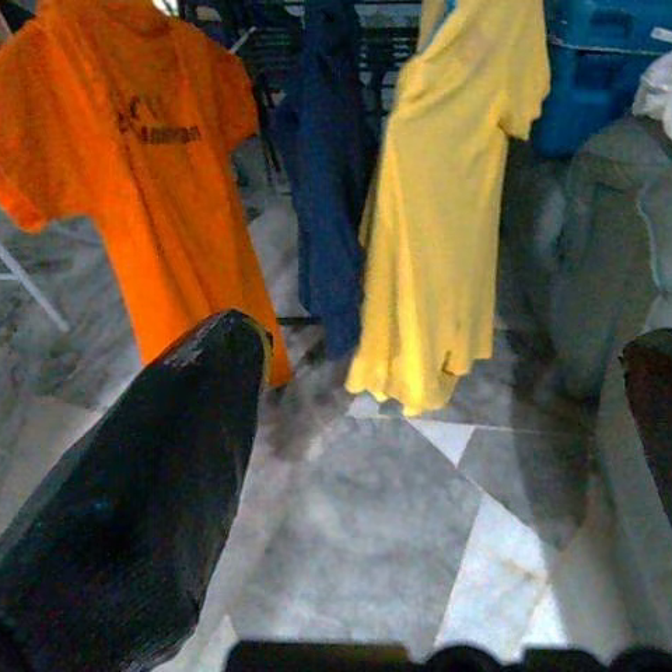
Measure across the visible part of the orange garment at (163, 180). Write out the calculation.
Real span ≈ 48.2 cm
Opposite edges: (22, 30), (265, 289)
Apparent span = √((265 − 22)² + (289 − 30)²) = 355 px
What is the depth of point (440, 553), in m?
0.907
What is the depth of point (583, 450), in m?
1.043
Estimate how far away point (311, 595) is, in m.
0.851
